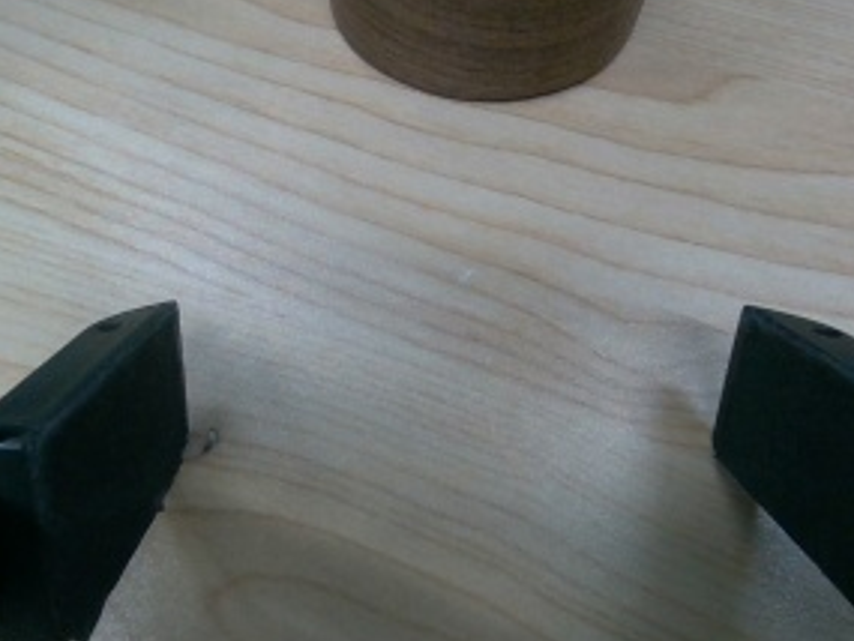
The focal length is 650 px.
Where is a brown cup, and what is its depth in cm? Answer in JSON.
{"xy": [492, 19], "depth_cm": 11.5}
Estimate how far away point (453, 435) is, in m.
0.101
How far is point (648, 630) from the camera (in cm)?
8.8
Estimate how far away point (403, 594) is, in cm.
9.1
